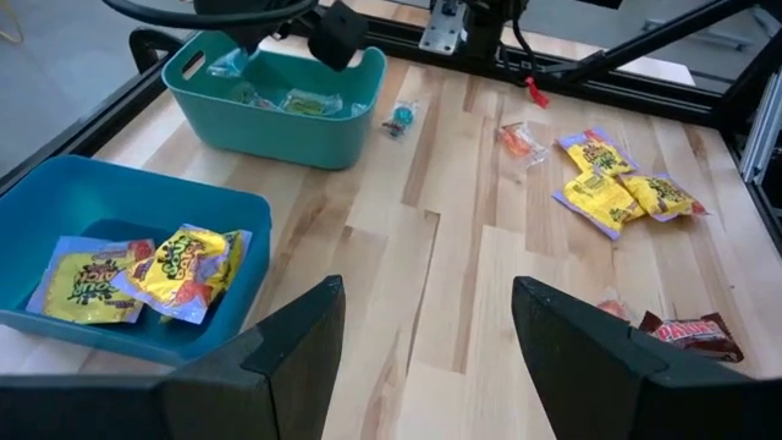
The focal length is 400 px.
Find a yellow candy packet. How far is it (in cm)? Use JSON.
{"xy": [593, 194], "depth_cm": 43.1}
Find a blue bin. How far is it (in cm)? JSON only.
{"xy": [88, 197], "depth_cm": 33.2}
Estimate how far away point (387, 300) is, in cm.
33.5
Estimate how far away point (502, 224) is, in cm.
40.2
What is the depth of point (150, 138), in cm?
42.4
